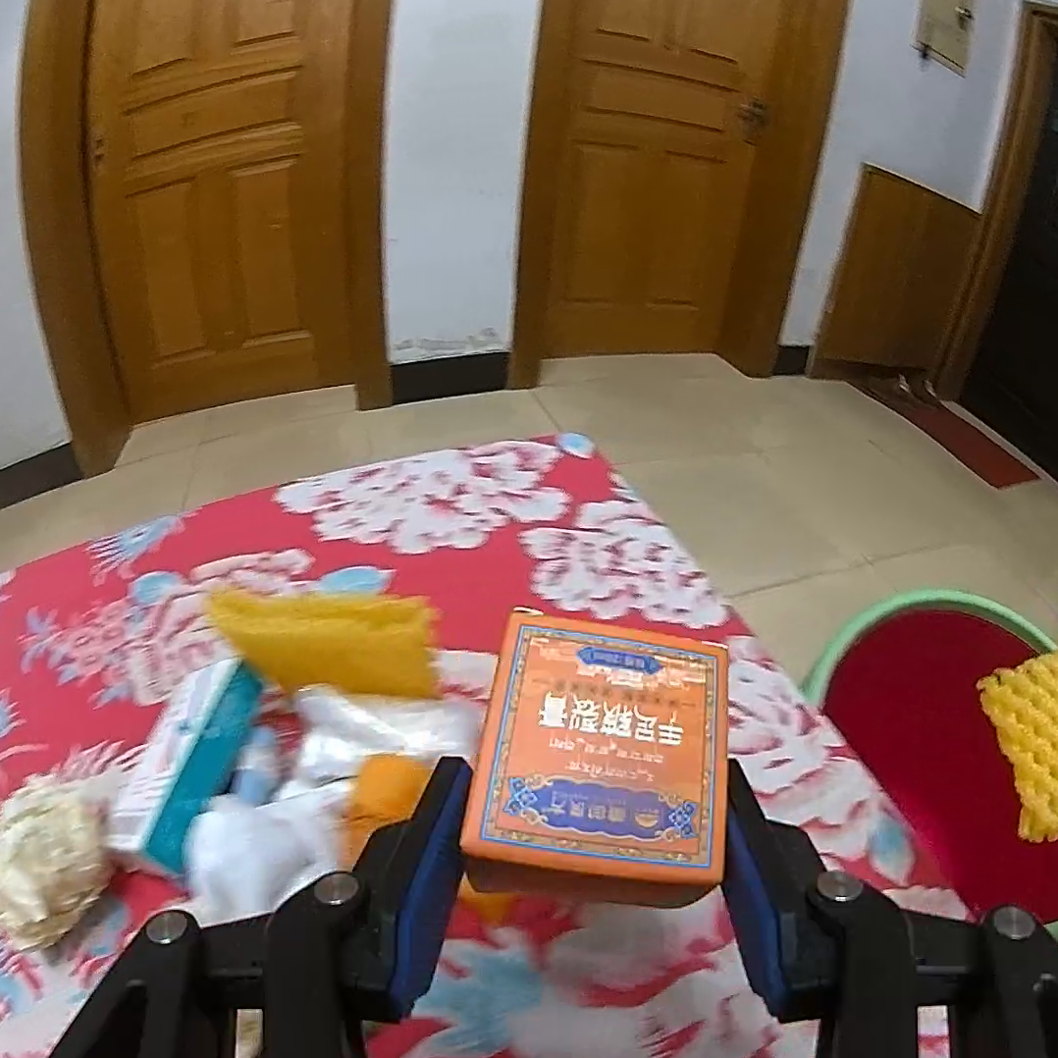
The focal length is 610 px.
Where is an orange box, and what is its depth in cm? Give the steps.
Pixel: (601, 785)
Opposite edges: (481, 748), (726, 771)
Size in the image = sqrt((726 - 481)**2 + (771 - 748)**2) = 246 px
Real size ~ 4.3 cm
Distance = focal length * real size / size in the image = 610 * 4.3 / 246 = 10.7 cm
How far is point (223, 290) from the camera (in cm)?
131.0
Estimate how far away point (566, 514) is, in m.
0.355
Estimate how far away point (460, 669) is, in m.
0.265
